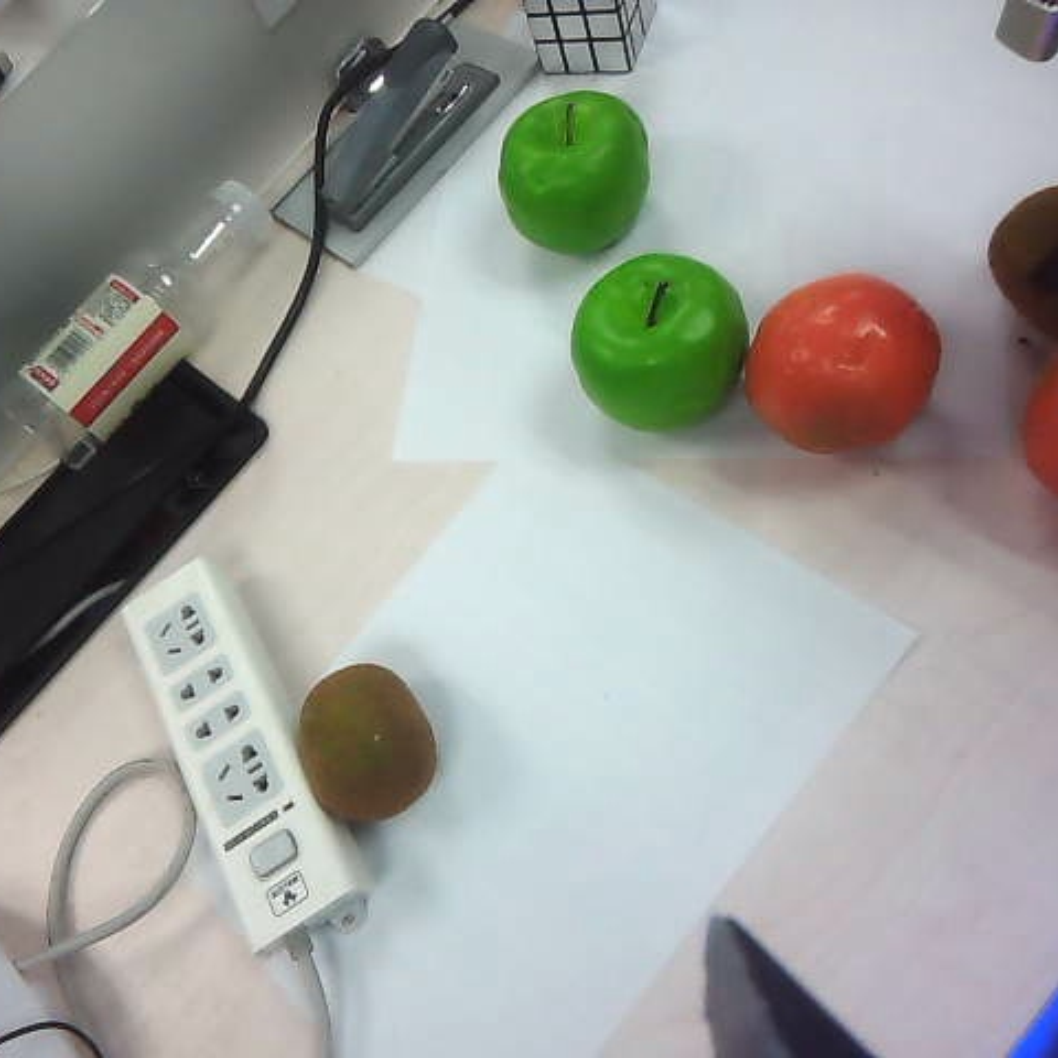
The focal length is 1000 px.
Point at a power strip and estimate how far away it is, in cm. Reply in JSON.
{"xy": [292, 865], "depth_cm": 44.5}
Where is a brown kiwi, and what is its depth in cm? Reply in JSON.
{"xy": [1050, 214], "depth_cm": 43.0}
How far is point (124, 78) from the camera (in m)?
0.570
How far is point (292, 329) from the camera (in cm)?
62.2
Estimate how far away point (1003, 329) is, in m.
0.465
